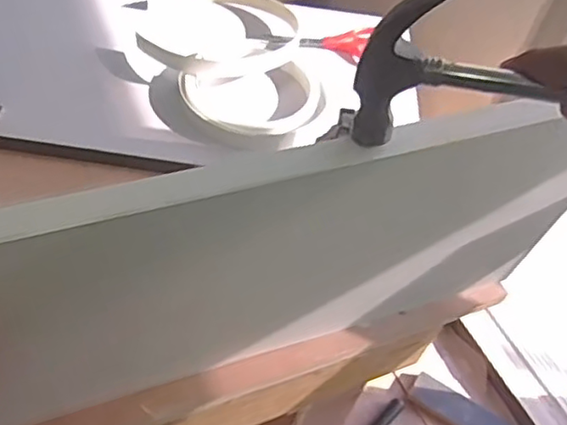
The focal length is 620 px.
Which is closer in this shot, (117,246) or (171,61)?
(117,246)

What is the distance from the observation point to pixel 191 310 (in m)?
0.543

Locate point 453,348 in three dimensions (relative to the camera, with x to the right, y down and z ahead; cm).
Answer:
(31.4, 25.5, 121.8)

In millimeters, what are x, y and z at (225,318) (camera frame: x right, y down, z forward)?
(-53, 95, 556)

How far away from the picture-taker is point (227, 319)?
55.6 centimetres

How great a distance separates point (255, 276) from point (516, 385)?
127.4 centimetres

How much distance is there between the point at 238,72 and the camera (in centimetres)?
75.1

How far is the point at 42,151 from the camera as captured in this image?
658 mm

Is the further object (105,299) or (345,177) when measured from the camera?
(345,177)

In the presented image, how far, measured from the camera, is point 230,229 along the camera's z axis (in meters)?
0.560

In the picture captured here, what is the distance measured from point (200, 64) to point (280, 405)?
1.296 ft

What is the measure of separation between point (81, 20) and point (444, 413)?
0.870 metres

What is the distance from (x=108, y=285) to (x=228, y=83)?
333 mm

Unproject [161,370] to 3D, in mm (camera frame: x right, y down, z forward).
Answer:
(-105, 135, 523)

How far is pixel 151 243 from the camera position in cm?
52.3

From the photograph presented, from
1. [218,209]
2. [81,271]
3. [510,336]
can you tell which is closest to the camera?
[81,271]

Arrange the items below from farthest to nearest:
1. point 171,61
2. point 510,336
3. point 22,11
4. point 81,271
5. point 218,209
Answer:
point 510,336 > point 22,11 > point 171,61 > point 218,209 > point 81,271

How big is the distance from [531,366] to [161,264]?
1.360 m

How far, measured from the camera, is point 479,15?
1.493m

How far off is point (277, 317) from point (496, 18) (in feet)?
3.722

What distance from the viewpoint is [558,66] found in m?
0.318

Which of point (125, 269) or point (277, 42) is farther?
point (277, 42)

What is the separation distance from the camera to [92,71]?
741 mm
